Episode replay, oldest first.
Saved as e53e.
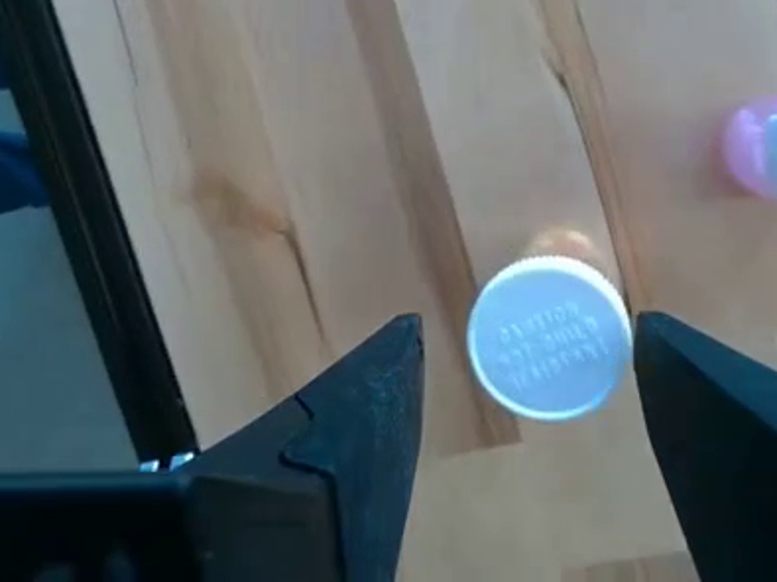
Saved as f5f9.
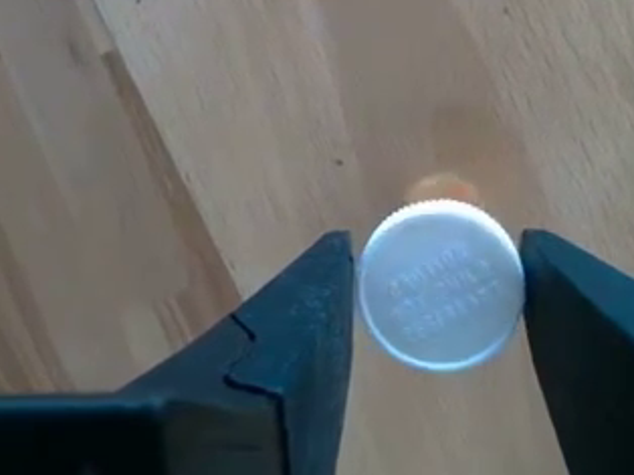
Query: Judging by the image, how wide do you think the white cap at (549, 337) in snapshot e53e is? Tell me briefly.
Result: I'd estimate 0.027 meters.
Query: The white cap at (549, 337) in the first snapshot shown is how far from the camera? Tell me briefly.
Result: Looks like 0.102 meters.
